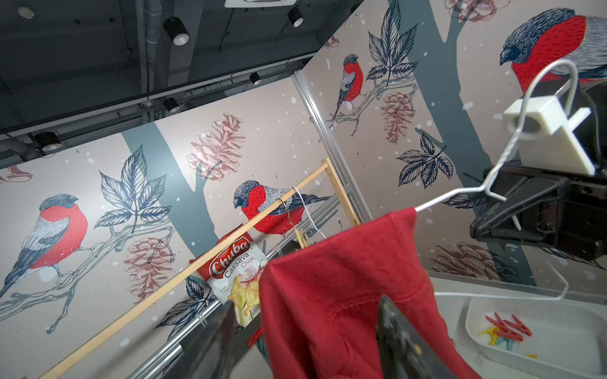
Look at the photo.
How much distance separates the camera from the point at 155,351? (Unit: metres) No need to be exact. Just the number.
0.54
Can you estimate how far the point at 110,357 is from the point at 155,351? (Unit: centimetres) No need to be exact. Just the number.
9
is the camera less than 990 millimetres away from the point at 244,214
Yes
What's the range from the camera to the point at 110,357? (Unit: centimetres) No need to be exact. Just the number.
51
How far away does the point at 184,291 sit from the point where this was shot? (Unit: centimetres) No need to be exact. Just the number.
62
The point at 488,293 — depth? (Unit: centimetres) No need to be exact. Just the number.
68
